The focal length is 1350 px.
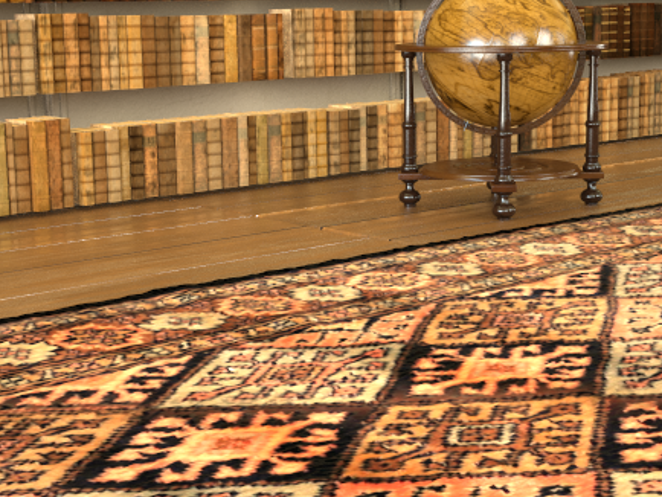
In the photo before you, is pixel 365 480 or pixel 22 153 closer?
pixel 365 480

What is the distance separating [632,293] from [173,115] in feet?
16.1

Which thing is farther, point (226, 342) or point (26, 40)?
point (26, 40)

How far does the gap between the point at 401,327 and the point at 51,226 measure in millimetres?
3257

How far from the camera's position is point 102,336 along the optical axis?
507 centimetres

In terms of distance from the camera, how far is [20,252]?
6.97 meters

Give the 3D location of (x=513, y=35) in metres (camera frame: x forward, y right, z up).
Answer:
(7.65, 1.03, 1.21)

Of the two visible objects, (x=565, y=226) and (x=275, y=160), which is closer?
(x=565, y=226)

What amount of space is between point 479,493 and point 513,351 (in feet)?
4.55

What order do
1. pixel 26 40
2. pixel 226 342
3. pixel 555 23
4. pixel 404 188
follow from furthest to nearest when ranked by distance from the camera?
pixel 404 188
pixel 26 40
pixel 555 23
pixel 226 342

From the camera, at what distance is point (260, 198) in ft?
28.5

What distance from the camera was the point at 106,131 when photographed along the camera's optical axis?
8.33 m

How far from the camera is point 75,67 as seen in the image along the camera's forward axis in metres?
8.61

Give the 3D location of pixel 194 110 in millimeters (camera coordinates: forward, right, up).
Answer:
(9899, -997, 1009)

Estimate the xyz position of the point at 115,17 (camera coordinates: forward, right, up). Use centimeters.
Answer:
(873, -139, 149)

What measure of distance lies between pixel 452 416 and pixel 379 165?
5.92 m

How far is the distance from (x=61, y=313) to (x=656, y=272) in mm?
2628

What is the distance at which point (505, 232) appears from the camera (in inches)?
281

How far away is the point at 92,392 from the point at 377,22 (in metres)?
6.31

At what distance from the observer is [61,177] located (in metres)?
8.17

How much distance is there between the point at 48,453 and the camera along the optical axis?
12.4 ft

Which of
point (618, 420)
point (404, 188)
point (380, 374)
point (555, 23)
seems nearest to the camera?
point (618, 420)

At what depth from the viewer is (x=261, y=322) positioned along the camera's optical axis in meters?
5.25
